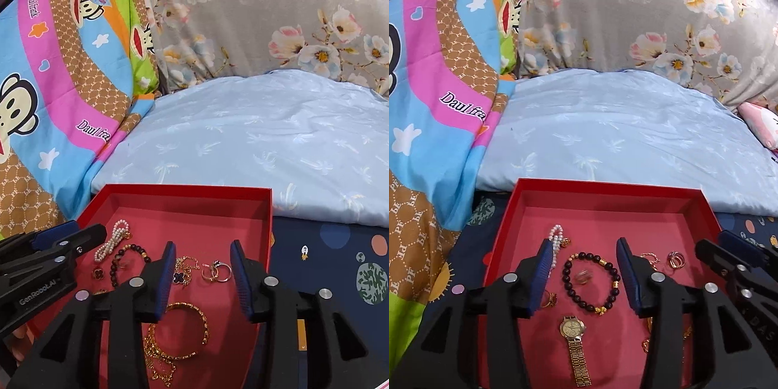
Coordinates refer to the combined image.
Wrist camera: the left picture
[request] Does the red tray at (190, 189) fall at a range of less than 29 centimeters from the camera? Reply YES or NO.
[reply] YES.
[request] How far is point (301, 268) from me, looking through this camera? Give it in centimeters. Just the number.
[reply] 15.4
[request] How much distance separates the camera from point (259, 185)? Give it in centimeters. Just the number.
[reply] 21.5
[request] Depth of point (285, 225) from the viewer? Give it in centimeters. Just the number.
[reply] 19.7
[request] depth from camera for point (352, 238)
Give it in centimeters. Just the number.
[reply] 15.4
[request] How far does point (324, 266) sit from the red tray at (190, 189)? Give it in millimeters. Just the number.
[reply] 174
